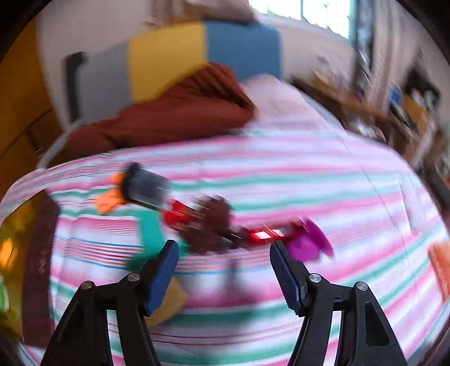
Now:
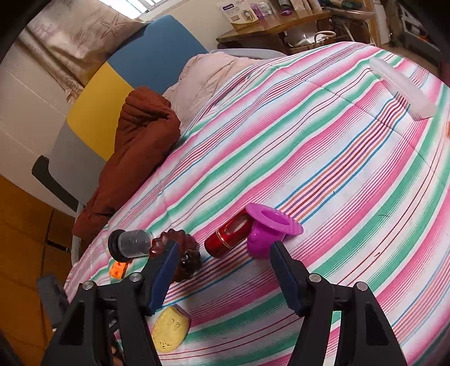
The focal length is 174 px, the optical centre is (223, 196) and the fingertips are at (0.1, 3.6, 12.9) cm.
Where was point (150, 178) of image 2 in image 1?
[188, 142]
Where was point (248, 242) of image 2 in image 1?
[293, 247]
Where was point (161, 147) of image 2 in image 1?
[223, 125]
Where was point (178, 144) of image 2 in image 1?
[231, 133]
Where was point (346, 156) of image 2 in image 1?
[363, 227]
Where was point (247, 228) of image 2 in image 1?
[291, 236]
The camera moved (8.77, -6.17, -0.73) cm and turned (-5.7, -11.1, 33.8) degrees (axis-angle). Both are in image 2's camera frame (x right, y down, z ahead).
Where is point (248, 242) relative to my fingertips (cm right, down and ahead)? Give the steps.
Same point in image 1: (293, 247)
Lens distortion: too large to triangulate
Depth ≈ 15.3 cm
Right of the camera ≈ 2.3 cm
Down from the camera ≈ 4.2 cm
Offset = (right, down, depth) − fingertips = (2.3, 4.2, 15.3) − (0.1, 3.6, 12.9) = (2.2, 0.6, 2.4) cm
Is that point where the fingertips would close? no
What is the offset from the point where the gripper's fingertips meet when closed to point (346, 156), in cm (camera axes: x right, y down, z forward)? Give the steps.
Same point in image 1: (363, 227)
Lens distortion: too large to triangulate
Depth ≈ 15.5 cm
Right of the camera ≈ 13.8 cm
Down from the camera ≈ -4.5 cm
Offset = (right, down, depth) − fingertips = (13.8, -4.5, 15.5) − (0.1, 3.6, 12.9) = (13.7, -8.1, 2.6) cm
Is that point where the fingertips would close? no
